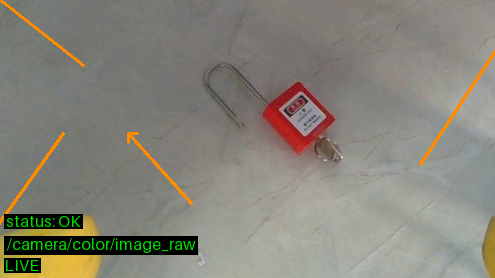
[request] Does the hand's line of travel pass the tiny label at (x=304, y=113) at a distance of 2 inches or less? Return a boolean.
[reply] false
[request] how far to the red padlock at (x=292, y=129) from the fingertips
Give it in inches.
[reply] 8.2 inches
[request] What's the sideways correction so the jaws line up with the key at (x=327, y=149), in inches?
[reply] right by 1.3 inches
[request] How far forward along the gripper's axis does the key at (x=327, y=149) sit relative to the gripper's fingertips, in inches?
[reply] 7.7 inches
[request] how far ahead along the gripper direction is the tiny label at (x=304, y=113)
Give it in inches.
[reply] 7.9 inches
